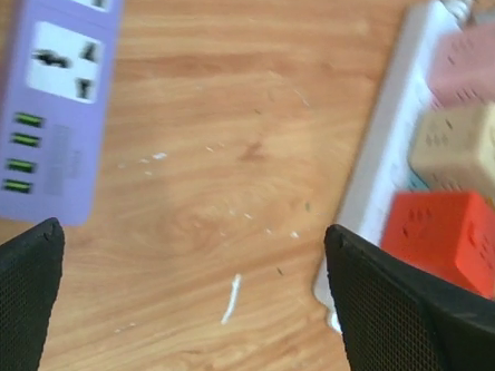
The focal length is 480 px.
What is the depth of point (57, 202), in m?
0.226
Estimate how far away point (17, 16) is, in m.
0.229
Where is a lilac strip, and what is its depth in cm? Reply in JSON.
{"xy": [58, 61], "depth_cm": 23.3}
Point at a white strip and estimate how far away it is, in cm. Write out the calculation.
Position in the image: (381, 150)
Opposite edges: (381, 86), (429, 106)
Apparent span = sqrt((429 - 381)^2 + (106 - 86)^2) = 52 px
Real span: about 4.3 cm
Depth = focal length * real span / apparent span = 480 * 4.3 / 52 = 39.7 cm
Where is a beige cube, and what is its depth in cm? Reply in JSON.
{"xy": [465, 148], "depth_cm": 35.3}
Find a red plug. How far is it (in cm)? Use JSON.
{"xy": [442, 240], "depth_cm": 32.5}
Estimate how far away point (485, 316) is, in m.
0.075
